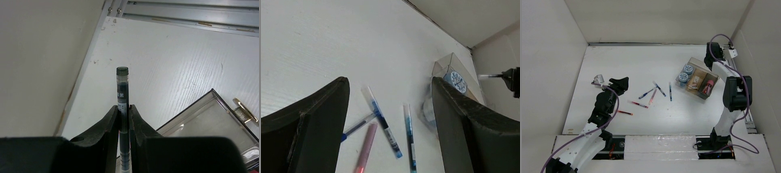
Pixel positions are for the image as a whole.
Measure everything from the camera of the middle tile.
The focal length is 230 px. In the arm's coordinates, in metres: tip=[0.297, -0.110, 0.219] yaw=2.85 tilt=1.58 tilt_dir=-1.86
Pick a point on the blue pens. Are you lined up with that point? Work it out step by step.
Blue pens: pixel (385, 129)
Spot straight below the gripper: (262, 152)
Gap right in the picture ≈ 0.187 m
Gap up in the picture ≈ 0.080 m
Picture right, in the arm's axes = (cos(yaw), sin(yaw)) = (cos(2.85), sin(2.85)) = (-0.958, 0.287)
Picture up, in the arm's axes = (-sin(yaw), cos(yaw)) = (-0.287, -0.958)
Move = gap right × picture right + gap up × picture up = 0.187 × (-0.958, 0.287) + 0.080 × (-0.287, -0.958) = (-0.202, -0.023) m
Goal = tip + move = (0.297, -0.110) + (-0.202, -0.023) = (0.095, -0.133) m
Distance to move = √((-0.202)² + (-0.023)²) = 0.203 m
Lined up (within 0.02 m)? 0.203 ≥ 0.02, so no
